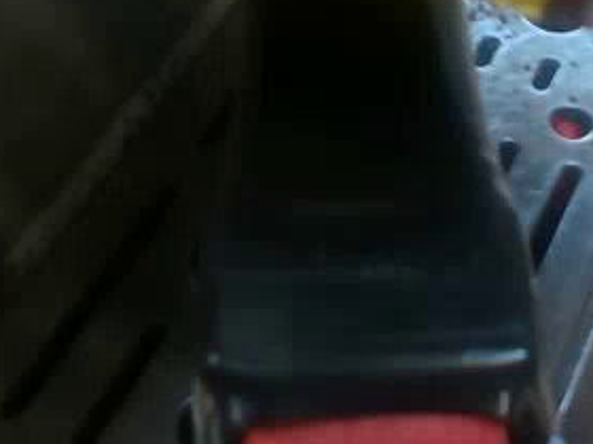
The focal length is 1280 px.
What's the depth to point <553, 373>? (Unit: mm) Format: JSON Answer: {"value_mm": 268}
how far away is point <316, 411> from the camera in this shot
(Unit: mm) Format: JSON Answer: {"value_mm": 100}
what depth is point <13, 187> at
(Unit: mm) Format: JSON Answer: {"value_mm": 263}
